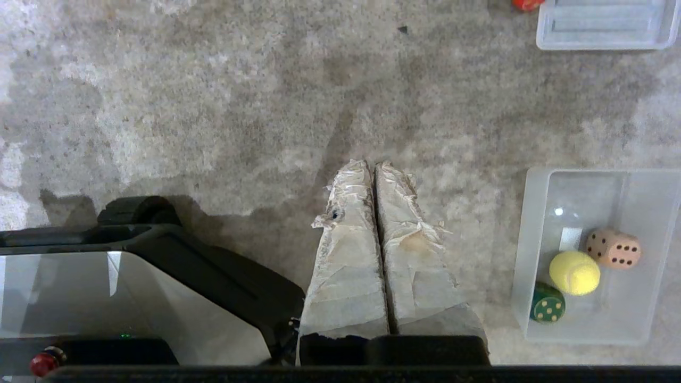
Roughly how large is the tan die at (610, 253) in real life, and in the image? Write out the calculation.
True size ≈ 5.5 cm
Endpoints: (607, 266), (618, 231)
Apparent size = √((618 − 607)² + (266 − 231)²) = 37 px
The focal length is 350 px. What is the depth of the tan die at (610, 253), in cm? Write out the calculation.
Distance = focal length × true size / apparent size = 350 × 5.5 / 37 = 52.0 cm
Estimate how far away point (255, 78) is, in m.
0.52
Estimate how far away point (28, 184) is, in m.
0.59
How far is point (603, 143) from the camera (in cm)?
52.3
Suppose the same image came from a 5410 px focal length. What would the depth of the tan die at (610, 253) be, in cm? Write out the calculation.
Distance = focal length × true size / apparent size = 5410 × 5.5 / 37 = 804.2 cm
